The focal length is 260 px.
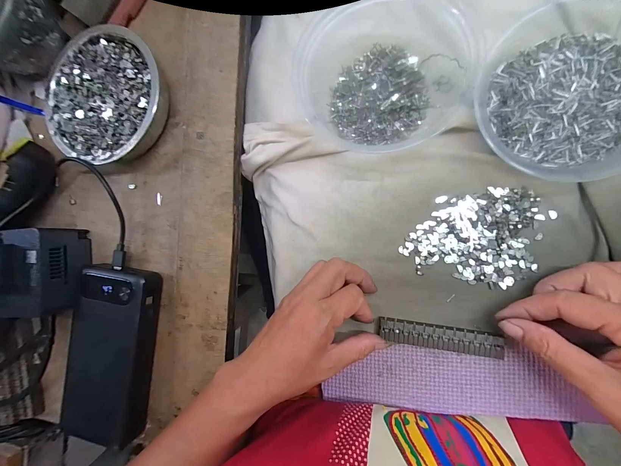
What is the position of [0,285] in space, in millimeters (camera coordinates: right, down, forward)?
(-246, 41, 209)

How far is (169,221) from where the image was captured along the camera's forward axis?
249 millimetres

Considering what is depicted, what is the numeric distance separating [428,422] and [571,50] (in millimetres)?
302

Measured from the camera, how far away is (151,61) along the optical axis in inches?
8.79

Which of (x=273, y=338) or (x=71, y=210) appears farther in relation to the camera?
(x=71, y=210)

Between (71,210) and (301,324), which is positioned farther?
(71,210)

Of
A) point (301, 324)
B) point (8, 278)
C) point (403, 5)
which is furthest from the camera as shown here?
point (403, 5)

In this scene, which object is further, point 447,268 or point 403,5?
point 403,5

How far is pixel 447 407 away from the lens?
22.6 cm

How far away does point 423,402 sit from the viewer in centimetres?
23.1

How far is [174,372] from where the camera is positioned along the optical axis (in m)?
0.24

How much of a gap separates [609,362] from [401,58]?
264mm

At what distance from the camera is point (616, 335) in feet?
0.48

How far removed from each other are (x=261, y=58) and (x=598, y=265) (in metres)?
0.33

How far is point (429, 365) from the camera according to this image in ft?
0.76

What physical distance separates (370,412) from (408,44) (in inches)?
12.96

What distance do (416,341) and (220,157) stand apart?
9.36 inches

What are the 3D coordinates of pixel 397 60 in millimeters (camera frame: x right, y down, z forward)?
(78, -156, 238)

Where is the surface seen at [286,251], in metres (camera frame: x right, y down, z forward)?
(-0.024, 0.018, 0.262)

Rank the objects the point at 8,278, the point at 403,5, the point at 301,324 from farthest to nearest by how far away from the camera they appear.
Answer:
the point at 403,5 → the point at 8,278 → the point at 301,324

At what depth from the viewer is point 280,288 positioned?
0.26 meters

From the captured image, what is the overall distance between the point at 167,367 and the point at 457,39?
1.317 feet

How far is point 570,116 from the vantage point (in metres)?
0.19
